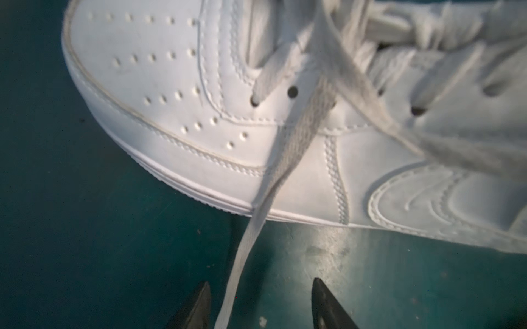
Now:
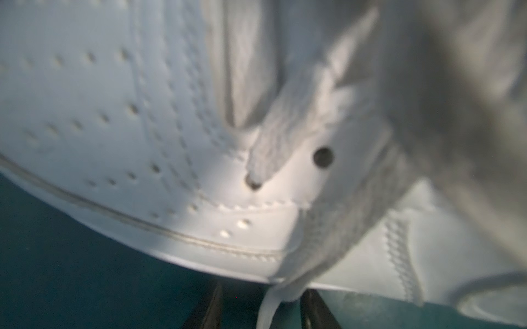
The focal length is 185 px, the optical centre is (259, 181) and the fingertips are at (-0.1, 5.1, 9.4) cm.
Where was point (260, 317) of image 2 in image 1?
[239, 248]
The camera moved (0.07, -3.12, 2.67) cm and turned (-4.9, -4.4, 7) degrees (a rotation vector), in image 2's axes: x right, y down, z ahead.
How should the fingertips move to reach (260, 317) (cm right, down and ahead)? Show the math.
In image 1: (239, 248)
Lens distortion: small
Without the rotation = (239, 248) rotated by (4.9, 4.4, -7) degrees = (261, 231)
Shift in y = 231 - 317 = -86 px
Pixels from centre = 231 - 181 = 50 px
Depth = (focal length · move down - pixels from centre · move ahead) / shift = (185 · (-3.12) - 50 · 2.67) / (-86) = (-577.2 - 133.5) / (-86) = -710.7 / (-86) = 8.3 cm
Right of the camera ≈ 0.0 cm
Down from the camera ≈ 5.6 cm
From the fingertips = (right, down, depth) - fingertips = (0.0, 5.6, 8.3) - (-0.1, 5.1, 9.4) = (0.1, 0.5, -1.1) cm
Would closing now pinch that exact spot? yes
